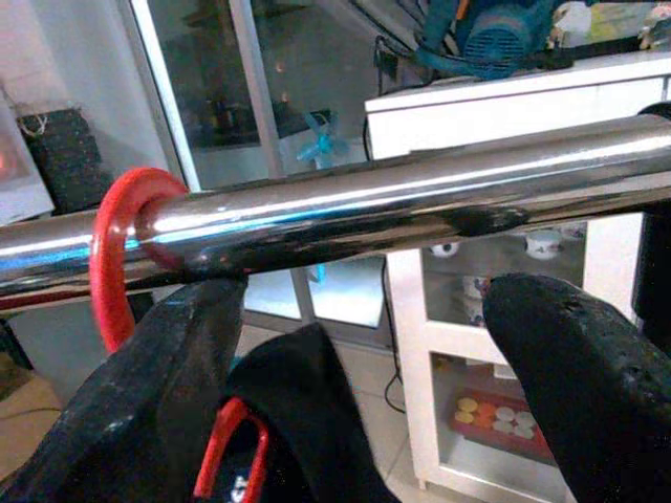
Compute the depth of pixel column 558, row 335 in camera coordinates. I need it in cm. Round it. Estimated at 8 centimetres.
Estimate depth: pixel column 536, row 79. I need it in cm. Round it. Pixel column 536, row 79 sits about 50 centimetres away.
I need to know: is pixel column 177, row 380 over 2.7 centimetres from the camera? Yes
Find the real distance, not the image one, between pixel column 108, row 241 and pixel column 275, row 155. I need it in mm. Close to 1160 millimetres.
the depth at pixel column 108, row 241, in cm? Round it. The depth is 9 centimetres.
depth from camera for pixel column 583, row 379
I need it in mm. Estimated at 69 millimetres.
